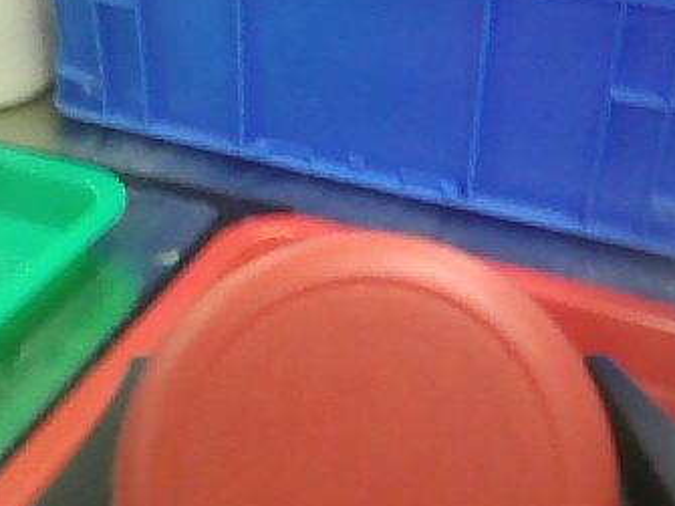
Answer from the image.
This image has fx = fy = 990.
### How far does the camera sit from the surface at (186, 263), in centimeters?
50.7

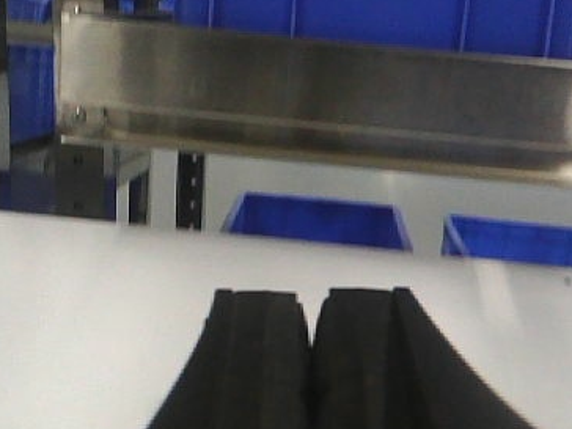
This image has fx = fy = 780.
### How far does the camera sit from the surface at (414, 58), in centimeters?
59.5

